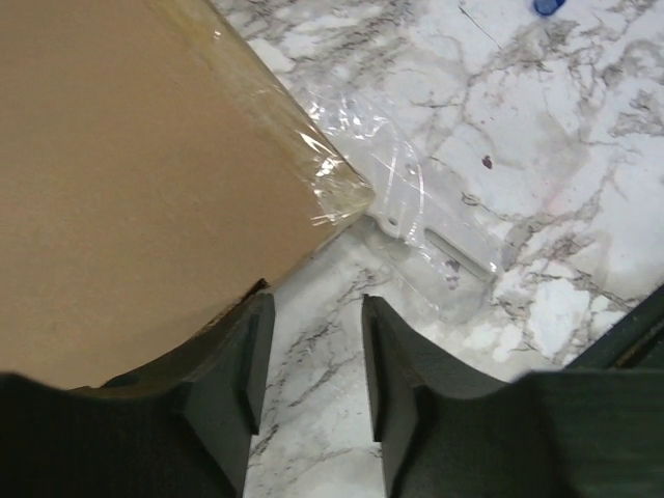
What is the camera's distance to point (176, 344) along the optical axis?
0.145 metres

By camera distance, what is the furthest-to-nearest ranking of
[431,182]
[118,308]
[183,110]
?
[431,182] > [183,110] > [118,308]

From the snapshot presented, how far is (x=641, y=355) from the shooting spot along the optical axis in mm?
279

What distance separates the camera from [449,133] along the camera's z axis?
274 millimetres

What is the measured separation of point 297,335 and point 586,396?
7.58 inches

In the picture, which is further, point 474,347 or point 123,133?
point 474,347

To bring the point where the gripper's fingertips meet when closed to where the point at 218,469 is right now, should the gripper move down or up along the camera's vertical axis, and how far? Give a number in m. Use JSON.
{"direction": "down", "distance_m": 0.027}

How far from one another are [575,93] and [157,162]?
315 mm

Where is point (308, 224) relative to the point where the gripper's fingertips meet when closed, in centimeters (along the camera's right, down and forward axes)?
(-0.4, -3.1, 1.9)

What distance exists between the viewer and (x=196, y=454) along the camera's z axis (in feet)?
0.236

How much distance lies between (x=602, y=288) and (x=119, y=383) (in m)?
0.307

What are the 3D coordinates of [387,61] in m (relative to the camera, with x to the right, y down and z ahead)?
(0.035, -0.130, 0.273)

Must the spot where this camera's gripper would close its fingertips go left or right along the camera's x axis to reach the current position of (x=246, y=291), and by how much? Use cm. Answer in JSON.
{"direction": "left", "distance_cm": 2.7}

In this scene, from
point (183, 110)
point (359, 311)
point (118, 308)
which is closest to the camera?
point (118, 308)

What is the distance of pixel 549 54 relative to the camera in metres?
0.316

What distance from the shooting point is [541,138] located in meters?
0.295

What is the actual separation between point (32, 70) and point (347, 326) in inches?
7.06

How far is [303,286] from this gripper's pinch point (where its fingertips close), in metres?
0.076

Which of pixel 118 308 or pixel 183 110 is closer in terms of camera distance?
pixel 118 308

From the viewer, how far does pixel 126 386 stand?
0.224ft

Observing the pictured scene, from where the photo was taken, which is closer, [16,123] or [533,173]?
[16,123]

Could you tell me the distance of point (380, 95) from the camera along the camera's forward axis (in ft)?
0.870

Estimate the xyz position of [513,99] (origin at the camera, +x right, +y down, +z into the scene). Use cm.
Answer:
(13.0, -11.4, 29.6)

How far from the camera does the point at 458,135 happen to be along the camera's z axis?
275 mm

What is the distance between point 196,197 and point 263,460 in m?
0.132

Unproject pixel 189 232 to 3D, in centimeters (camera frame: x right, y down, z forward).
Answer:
(-5.6, -0.8, 15.5)

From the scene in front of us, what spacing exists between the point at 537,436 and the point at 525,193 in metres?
0.277
